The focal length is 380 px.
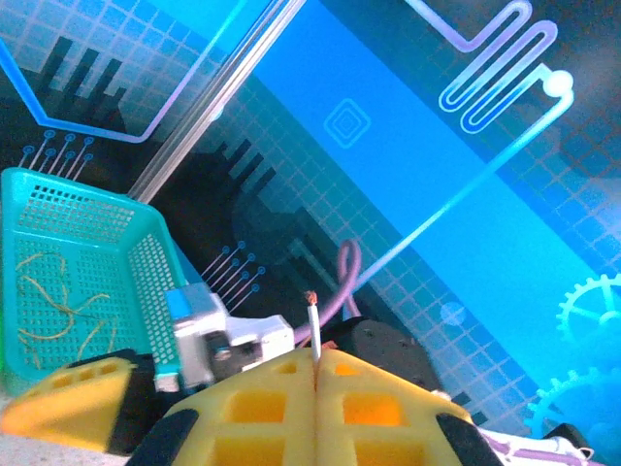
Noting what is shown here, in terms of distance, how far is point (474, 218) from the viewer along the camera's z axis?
0.65m

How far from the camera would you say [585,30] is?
0.57 m

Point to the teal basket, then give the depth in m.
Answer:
[147,282], 0.681 m

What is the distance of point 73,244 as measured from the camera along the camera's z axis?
2.187ft

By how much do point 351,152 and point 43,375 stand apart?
578mm

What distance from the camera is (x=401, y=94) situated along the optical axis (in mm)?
681

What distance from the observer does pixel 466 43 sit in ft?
2.07

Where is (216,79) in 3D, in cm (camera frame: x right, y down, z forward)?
(-19.7, -32.3, 79.1)

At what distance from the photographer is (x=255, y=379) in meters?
0.07

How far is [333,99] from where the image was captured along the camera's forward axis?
2.402ft

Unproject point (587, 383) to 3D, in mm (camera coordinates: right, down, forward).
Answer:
(451, 246, 607)

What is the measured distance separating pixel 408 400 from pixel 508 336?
2.233ft

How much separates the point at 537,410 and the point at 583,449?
12.47 inches

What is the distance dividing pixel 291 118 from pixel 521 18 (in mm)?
428

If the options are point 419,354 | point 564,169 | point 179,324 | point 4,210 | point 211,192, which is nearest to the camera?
point 179,324

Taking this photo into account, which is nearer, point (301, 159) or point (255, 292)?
point (301, 159)

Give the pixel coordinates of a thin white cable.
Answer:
(313,328)

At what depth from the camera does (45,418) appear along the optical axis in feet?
0.67

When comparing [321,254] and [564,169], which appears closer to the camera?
[564,169]
